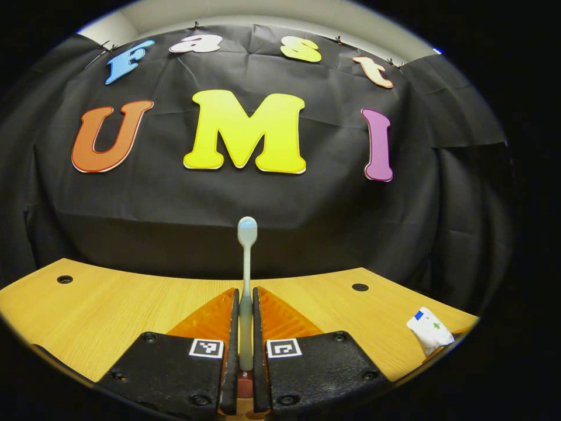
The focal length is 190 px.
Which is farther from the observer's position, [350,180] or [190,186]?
[350,180]

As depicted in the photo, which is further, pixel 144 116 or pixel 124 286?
pixel 144 116

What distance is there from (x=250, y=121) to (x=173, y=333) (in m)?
0.528

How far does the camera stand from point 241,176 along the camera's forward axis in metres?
0.456

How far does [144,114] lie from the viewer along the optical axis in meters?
0.365

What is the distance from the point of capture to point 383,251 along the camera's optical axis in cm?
61.6

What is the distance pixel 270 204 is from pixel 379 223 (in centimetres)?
40.4

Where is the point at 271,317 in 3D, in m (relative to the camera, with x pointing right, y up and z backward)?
(-0.002, -0.069, -0.091)

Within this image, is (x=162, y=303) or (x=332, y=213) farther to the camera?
(x=332, y=213)

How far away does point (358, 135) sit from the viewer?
55.1cm

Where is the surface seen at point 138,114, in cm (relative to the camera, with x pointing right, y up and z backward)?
(-39.3, 33.3, -35.8)

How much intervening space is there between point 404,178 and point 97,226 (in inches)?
40.78

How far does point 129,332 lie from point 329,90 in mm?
914

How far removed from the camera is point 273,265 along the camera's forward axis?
49.5 centimetres

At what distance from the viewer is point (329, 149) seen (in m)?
0.525

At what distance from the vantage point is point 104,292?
225 millimetres

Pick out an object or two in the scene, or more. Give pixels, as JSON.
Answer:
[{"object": "toothbrush", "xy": [246, 275]}]

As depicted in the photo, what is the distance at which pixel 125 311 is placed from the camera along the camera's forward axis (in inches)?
7.96
